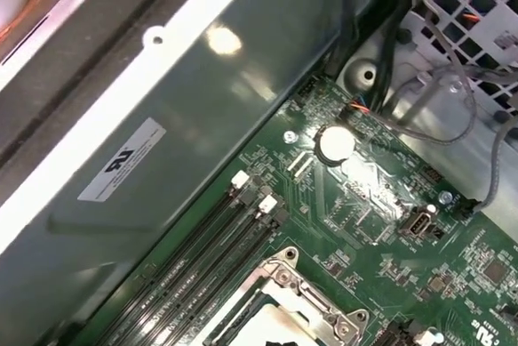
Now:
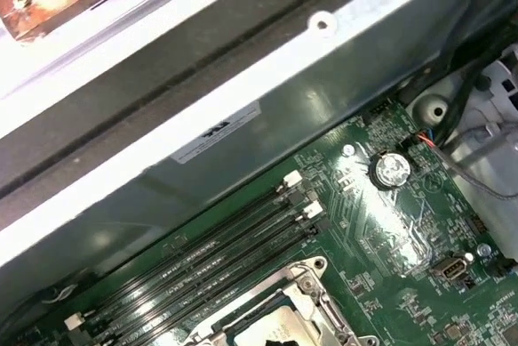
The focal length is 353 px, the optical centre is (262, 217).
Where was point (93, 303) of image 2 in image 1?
out of view
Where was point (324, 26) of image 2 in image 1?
[160, 40]
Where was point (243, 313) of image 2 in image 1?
[228, 322]
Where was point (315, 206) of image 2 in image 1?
[269, 200]
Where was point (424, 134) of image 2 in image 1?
[356, 102]
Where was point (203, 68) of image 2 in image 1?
[49, 116]
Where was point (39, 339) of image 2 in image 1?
out of view
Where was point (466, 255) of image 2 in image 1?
[428, 207]
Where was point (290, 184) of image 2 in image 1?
[239, 185]
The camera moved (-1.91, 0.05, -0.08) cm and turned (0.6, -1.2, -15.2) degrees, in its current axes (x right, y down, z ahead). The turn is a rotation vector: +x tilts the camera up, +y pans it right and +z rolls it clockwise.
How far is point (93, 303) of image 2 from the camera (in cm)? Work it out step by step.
In image 1: out of view, so can't triangulate
Estimated depth ≈ 20.6 cm
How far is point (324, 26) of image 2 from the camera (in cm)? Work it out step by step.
In image 1: (160, 40)
Lens distortion: small
With the camera's turn undone = (160, 40) rotated by (-0.6, 1.2, 15.2) degrees = (217, 26)
Shift in x = 217 - 324 = -107 px
Pixels from centre = 217 - 262 = -45 px
Depth = (focal length × move right - pixels from centre × move ahead) / shift = (353 × (-1.91) - (-45) × (-0.08)) / (-107) = (-674.23 - 3.6) / (-107) = -677.83 / (-107) = 6.3 cm
